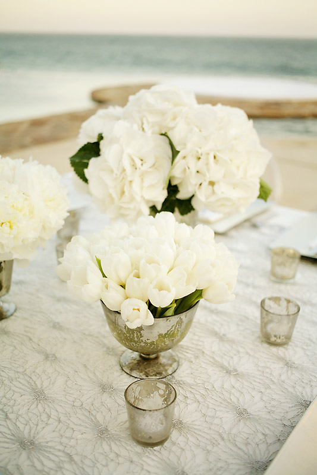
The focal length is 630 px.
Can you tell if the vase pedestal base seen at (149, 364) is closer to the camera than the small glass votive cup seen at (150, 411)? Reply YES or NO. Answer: NO.
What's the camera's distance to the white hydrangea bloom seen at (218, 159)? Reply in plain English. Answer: Maybe 960 mm.
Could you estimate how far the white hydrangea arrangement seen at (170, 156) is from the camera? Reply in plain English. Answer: It's 962 mm away.
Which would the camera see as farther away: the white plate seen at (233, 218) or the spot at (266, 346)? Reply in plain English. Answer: The white plate seen at (233, 218) is farther.
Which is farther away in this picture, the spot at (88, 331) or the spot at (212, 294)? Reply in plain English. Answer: The spot at (88, 331) is farther.
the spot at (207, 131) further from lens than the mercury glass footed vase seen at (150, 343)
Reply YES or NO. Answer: YES.
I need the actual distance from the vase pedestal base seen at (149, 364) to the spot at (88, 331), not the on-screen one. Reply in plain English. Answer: That's roughly 129 mm.
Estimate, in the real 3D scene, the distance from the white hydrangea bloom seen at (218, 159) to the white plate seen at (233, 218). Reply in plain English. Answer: 393 mm or so.
